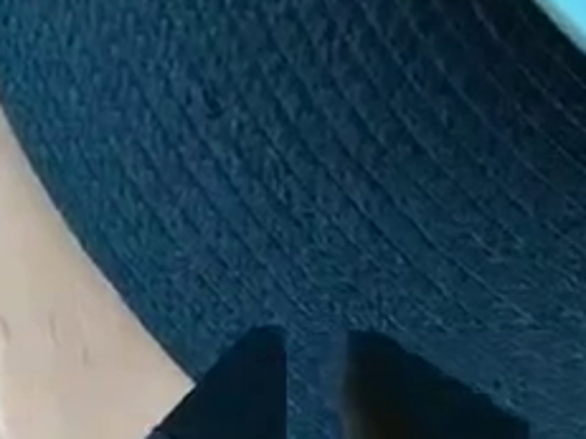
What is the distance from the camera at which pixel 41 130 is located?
151 mm

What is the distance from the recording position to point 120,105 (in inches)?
5.87

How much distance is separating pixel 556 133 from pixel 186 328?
0.08 meters

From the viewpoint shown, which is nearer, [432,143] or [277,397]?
[277,397]

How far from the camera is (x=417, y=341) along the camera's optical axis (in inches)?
5.94

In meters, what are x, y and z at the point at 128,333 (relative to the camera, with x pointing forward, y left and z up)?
(0.159, 0.032, -0.022)

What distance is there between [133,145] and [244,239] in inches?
1.06

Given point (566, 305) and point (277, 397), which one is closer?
point (277, 397)

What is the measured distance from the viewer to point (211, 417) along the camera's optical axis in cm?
7.7

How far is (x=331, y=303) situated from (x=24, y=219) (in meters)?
0.06

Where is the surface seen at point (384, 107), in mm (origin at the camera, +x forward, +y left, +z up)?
(145, -16, 19)

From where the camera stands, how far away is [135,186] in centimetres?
15.2

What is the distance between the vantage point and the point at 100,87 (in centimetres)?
15.0

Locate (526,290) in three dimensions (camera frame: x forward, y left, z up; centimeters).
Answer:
(14.8, -4.1, -1.3)

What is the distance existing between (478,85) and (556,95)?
0.01 m

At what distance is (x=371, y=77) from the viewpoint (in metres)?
0.14

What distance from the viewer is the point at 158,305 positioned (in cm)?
15.5

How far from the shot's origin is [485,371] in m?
0.15

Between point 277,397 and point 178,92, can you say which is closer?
point 277,397

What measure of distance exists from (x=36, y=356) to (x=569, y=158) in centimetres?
10.7
